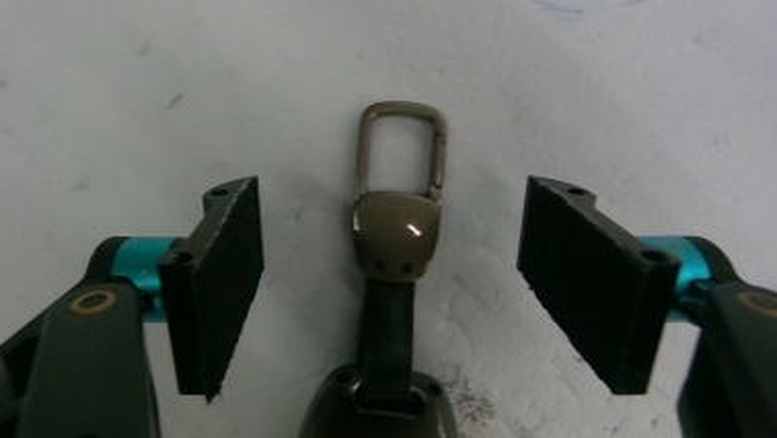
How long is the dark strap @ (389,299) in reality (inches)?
approximately 1 inch
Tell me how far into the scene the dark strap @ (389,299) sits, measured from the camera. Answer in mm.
approximately 105 millimetres
